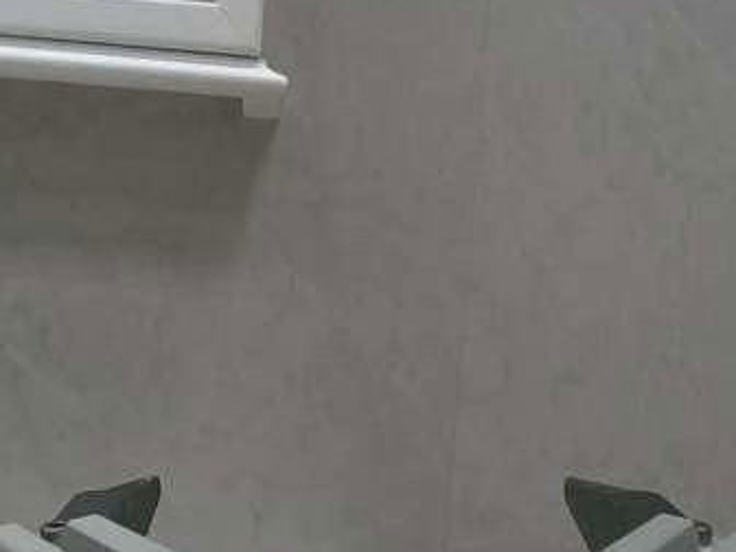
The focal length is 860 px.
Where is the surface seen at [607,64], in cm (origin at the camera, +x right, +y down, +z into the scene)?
(19.1, -16.9, 69.5)

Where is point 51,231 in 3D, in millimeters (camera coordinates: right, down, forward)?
(-244, -35, 646)

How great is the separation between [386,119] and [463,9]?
0.344 feet

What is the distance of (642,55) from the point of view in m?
0.698

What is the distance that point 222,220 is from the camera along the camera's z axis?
26.05 inches

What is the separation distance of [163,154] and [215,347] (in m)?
0.155

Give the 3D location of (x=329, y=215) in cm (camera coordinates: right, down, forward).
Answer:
(-3.1, -4.7, 67.2)

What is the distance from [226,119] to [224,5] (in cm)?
12.4

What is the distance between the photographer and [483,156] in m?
0.685

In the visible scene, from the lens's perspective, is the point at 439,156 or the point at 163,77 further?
the point at 439,156

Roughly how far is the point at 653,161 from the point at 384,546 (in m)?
0.382

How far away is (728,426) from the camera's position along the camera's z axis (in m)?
0.723

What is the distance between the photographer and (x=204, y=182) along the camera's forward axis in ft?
2.161

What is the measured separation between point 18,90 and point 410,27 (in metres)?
0.305

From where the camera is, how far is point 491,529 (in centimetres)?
70.2

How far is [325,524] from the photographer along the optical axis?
685 mm

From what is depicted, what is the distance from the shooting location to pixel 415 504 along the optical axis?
693mm

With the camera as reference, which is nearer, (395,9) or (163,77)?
(163,77)

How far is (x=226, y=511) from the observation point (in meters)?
0.674

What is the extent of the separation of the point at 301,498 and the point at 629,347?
0.295 meters
